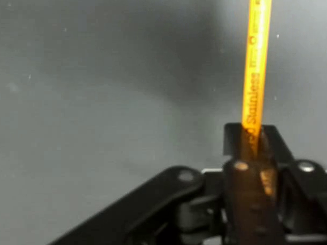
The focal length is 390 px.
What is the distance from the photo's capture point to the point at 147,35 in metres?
0.200

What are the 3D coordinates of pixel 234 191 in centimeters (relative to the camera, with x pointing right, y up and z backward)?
(2.0, -1.9, -10.8)

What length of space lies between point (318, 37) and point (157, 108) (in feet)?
0.308

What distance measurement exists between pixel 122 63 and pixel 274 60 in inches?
3.17

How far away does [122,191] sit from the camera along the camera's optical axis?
0.819ft

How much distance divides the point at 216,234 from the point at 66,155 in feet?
0.441

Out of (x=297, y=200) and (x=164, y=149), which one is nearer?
(x=297, y=200)

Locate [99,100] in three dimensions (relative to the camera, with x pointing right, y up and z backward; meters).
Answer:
(-0.035, 0.012, -0.220)

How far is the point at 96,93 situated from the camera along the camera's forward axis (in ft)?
0.713

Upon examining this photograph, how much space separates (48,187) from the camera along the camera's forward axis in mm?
250

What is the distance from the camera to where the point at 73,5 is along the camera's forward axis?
0.639 ft

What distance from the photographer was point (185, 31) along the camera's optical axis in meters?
0.199

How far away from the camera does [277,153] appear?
14.0 cm

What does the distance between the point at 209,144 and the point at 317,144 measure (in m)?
0.064

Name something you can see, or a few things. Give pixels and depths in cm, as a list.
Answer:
- Allen wrench (259, 26): 14.5 cm
- grey tabletop (25, 141): 23.4 cm

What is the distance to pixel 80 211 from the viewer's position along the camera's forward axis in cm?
25.9

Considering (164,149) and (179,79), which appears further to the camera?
(164,149)

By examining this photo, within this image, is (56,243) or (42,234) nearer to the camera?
(56,243)
